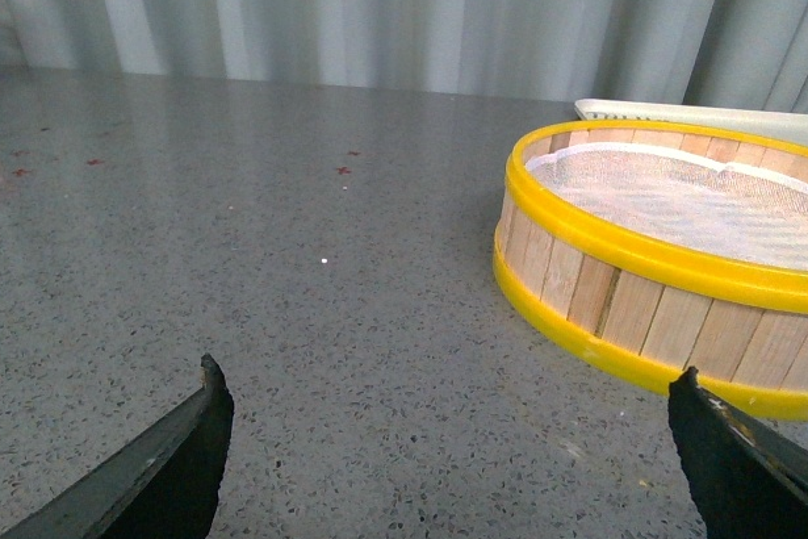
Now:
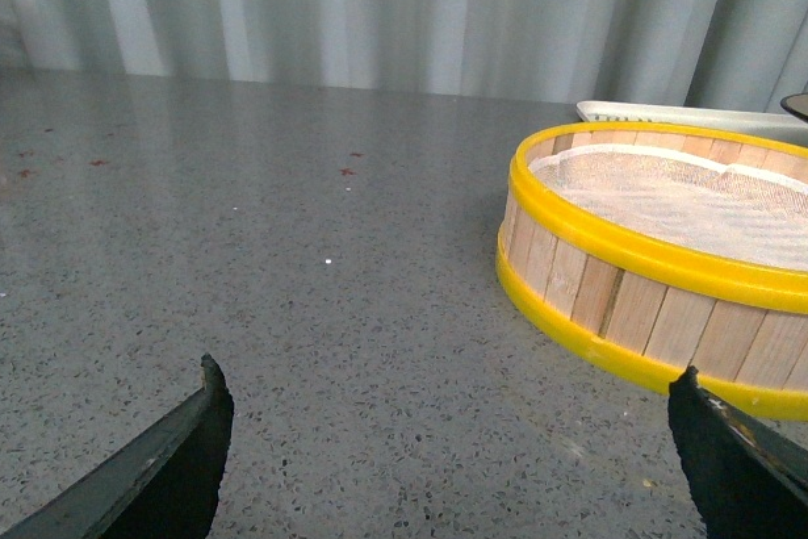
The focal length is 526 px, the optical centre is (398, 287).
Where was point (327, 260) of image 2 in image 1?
[323, 260]
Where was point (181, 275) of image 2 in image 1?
[176, 275]
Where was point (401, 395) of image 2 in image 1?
[396, 395]
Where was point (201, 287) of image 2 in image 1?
[196, 287]
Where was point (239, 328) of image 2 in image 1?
[234, 328]
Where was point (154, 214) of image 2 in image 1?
[149, 214]
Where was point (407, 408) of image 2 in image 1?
[403, 408]
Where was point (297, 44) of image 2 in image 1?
[294, 42]
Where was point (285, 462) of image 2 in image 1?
[279, 463]
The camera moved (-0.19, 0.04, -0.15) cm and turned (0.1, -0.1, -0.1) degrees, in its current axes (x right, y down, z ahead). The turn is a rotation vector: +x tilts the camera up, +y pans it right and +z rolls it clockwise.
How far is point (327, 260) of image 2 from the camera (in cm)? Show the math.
Same point in image 1: (323, 260)
Lens distortion: small
With the camera's turn undone = (323, 260) rotated by (-0.1, 0.1, 0.1) degrees = (324, 261)
Parallax in x = 324 - 327 = -3 px, too small to triangulate
Estimated depth ~ 32.1 cm
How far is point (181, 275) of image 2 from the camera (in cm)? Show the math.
Same point in image 1: (176, 275)
Lens distortion: small
With the camera's turn undone = (176, 275) rotated by (-0.1, 0.1, 0.1) degrees = (177, 276)
Parallax in x = 177 - 181 = -4 px, too small to triangulate
Estimated depth ~ 30.0 cm
